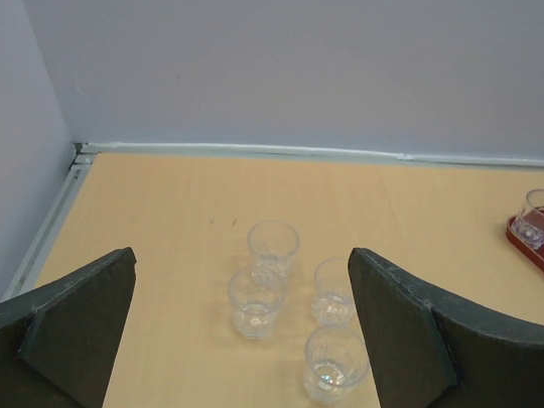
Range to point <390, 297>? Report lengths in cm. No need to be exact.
approx. 11 cm

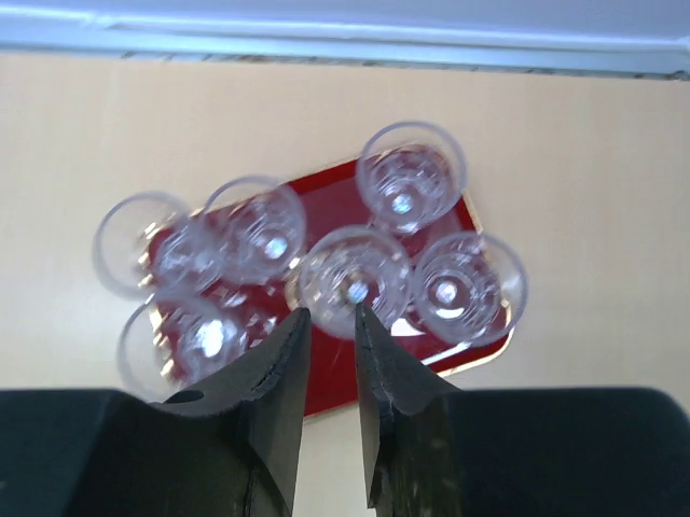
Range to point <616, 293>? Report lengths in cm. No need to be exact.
approx. 30 cm

